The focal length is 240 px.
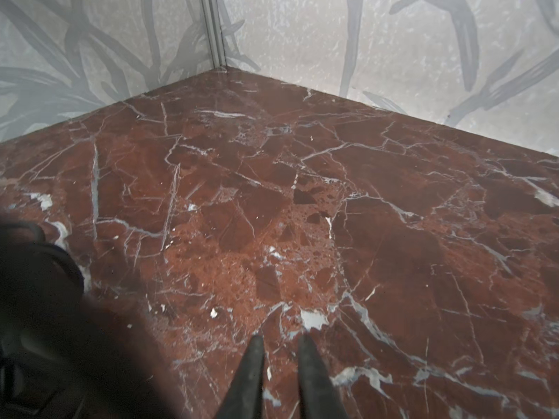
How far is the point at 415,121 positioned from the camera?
389mm

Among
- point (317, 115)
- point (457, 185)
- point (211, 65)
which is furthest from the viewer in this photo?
point (211, 65)

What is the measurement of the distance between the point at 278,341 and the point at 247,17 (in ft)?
2.138

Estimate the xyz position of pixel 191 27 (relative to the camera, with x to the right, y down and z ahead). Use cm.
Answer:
(-22.5, -43.6, 60.5)

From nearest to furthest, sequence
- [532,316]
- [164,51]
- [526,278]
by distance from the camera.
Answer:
1. [532,316]
2. [526,278]
3. [164,51]

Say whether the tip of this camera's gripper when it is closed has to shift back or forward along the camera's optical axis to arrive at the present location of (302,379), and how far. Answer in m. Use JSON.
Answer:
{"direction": "back", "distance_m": 0.023}

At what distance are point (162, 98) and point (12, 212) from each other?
1.047 ft

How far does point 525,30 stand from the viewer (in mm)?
306

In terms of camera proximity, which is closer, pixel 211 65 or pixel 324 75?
pixel 324 75

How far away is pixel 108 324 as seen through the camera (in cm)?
18.3

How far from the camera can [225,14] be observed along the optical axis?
600mm

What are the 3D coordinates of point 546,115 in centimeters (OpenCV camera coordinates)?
(36.8, -12.1, 32.8)

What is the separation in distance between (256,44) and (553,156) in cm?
58.7

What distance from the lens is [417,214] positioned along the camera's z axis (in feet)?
0.829

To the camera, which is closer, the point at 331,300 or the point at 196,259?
the point at 331,300

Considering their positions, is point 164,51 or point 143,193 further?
point 164,51

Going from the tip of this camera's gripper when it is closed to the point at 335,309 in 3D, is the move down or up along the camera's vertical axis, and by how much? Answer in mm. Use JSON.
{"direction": "down", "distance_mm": 23}

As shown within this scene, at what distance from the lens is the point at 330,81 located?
507 mm

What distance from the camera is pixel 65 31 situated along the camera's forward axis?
446mm

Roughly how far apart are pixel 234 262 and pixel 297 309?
0.229 ft

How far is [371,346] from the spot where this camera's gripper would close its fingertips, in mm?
108

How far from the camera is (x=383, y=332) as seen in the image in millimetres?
174

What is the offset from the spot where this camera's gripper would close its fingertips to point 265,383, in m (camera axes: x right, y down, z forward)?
(-0.007, 0.056, 0.061)

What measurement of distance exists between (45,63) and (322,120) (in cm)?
52.8

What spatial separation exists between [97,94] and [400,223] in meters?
0.643

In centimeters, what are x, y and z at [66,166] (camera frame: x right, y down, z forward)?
(-30.5, -5.8, 33.5)

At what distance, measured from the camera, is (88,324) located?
0.603ft
